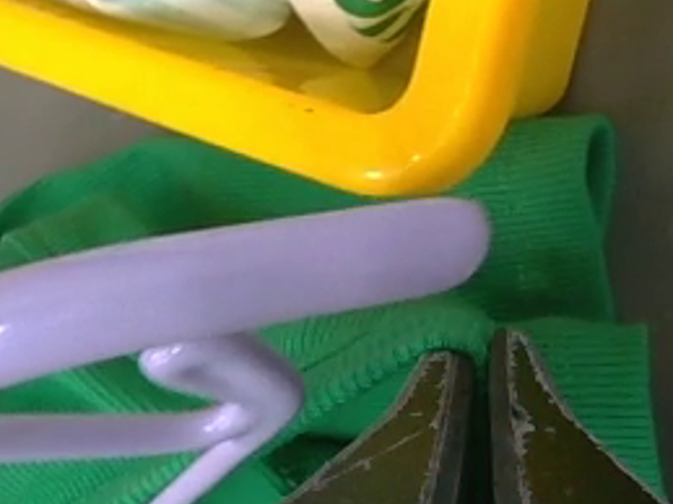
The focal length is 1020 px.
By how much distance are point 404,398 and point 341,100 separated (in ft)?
0.199

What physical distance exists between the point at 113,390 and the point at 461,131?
0.117 metres

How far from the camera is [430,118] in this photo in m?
0.143

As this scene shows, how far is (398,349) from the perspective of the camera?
17.7 cm

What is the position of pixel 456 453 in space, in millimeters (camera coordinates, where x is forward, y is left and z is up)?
(99, -12, -19)

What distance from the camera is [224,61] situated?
0.179 meters

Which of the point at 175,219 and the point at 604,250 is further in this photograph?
the point at 175,219

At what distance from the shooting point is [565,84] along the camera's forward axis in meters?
0.191

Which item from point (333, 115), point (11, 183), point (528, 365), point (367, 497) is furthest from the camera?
point (11, 183)

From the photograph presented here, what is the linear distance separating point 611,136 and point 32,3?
0.362ft

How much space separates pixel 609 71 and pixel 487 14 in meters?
0.061

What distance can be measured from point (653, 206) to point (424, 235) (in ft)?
0.312

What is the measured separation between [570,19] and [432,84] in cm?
5.3

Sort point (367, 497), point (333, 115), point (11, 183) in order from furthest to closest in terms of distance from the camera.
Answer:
point (11, 183) > point (333, 115) > point (367, 497)

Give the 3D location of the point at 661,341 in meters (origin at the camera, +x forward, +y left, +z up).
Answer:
(0.187, -0.061, -0.017)

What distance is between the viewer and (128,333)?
100mm

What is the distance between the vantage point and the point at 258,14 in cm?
19.7

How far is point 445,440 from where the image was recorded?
101 mm

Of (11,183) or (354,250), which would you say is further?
(11,183)

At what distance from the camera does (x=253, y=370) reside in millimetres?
132

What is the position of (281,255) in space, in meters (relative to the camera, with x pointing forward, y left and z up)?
(0.102, 0.005, 0.000)

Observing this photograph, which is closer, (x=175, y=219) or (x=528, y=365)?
(x=528, y=365)

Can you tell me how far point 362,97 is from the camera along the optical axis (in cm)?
17.0
